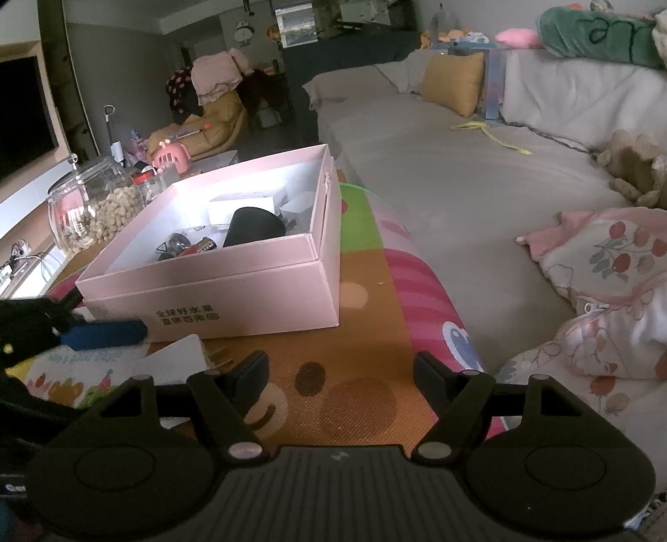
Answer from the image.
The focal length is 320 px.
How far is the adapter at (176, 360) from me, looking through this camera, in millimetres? approximately 172 mm
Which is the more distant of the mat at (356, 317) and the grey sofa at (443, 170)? the grey sofa
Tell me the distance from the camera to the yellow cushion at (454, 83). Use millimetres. approximately 1040 mm
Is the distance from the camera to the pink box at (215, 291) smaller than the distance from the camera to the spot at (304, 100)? yes
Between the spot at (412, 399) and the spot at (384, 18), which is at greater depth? the spot at (384, 18)
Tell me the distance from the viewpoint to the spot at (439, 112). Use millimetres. approximately 1113 mm
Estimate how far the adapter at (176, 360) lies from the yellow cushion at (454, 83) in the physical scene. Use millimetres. approximately 1299 mm
